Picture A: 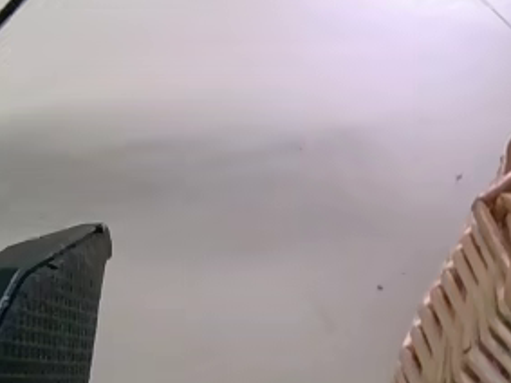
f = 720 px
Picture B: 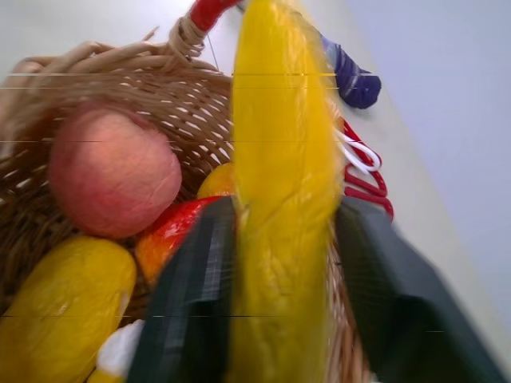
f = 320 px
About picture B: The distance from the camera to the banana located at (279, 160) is 84 millimeters.
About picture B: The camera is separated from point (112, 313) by 135 millimeters.
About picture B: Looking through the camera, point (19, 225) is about 165 millimeters away.
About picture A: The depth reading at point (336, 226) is 321 millimeters.
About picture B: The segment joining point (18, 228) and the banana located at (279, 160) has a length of 154 millimeters.
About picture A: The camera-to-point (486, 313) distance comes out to 179 millimeters.
